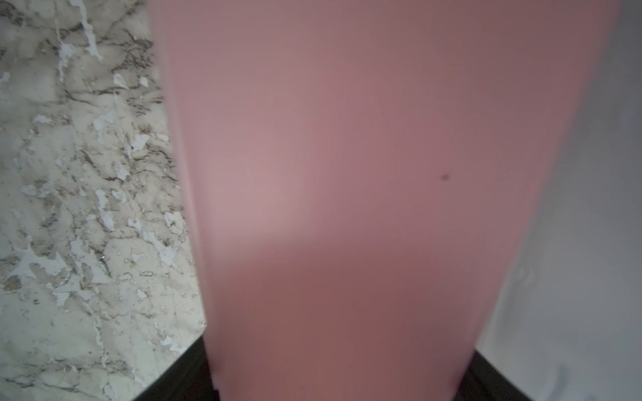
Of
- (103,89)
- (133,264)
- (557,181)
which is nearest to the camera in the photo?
(557,181)

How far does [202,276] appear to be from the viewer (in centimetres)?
12.4

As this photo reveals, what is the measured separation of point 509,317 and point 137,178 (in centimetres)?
18.8

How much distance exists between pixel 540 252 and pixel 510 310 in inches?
1.04

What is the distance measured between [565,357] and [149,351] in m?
0.22

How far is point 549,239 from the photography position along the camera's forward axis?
0.09 metres

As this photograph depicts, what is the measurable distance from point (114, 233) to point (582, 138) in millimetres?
223

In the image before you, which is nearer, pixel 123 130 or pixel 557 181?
pixel 557 181

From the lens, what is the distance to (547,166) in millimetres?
85

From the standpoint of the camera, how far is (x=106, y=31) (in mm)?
104

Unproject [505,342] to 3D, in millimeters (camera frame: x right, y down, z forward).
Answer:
(80, 59, 98)

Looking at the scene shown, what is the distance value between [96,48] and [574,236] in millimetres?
221

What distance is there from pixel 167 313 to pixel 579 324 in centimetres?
20.4

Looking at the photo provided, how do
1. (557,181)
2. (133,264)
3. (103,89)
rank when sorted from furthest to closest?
1. (133,264)
2. (103,89)
3. (557,181)

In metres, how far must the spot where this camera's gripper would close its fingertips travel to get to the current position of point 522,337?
0.08

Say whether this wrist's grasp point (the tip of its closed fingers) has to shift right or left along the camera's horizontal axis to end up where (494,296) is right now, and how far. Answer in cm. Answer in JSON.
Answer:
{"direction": "right", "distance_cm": 6.8}

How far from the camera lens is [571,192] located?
8.4cm

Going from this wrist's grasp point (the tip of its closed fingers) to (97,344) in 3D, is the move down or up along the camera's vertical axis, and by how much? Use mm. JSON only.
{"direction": "down", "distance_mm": 40}

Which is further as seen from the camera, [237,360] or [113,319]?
[113,319]

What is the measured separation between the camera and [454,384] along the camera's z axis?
0.08 meters

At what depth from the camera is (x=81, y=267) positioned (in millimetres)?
138

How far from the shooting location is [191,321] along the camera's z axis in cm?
13.3

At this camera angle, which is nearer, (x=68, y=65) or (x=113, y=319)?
(x=68, y=65)

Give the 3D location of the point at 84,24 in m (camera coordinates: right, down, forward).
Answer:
(-0.112, -0.076, 0.105)

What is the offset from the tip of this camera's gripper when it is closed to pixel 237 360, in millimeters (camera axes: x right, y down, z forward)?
(-45, 19, 11)

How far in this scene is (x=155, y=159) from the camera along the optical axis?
0.11 meters

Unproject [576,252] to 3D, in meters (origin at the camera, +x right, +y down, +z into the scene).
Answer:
(0.099, 0.019, 0.087)
